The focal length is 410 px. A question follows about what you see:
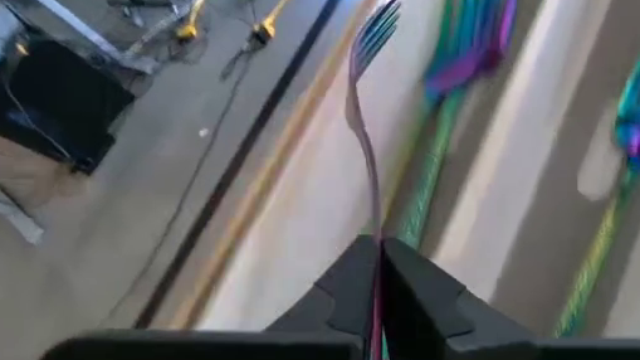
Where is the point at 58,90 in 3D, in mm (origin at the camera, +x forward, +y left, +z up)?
(1898, 1186, 408)

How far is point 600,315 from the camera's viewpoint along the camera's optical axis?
12.3 centimetres

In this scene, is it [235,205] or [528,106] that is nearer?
[528,106]

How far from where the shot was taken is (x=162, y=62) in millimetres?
2174

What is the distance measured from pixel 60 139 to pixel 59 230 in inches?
17.05

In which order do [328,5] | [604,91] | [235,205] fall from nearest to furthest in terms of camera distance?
[604,91], [235,205], [328,5]

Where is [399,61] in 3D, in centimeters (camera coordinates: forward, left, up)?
(18.1, -3.5, 5.3)

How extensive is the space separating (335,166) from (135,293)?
1652 millimetres

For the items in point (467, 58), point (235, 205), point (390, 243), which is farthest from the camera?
point (235, 205)

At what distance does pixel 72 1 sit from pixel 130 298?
69.37 inches

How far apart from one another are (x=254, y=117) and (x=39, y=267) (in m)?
1.237

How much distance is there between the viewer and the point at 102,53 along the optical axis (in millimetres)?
2182

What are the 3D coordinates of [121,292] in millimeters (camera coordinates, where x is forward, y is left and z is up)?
(1626, 781, -444)

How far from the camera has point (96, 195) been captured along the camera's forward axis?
195.2 cm

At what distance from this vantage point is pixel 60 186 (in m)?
2.108

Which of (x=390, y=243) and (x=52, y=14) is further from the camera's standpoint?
(x=52, y=14)

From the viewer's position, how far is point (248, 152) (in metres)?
1.637

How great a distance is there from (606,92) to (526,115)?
0.032 metres

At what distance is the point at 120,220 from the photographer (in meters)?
1.803

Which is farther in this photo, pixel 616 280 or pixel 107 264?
pixel 107 264

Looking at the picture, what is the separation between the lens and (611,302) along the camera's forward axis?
122 mm

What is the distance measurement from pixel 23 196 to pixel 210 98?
3.995 feet

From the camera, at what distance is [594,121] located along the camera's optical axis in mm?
149
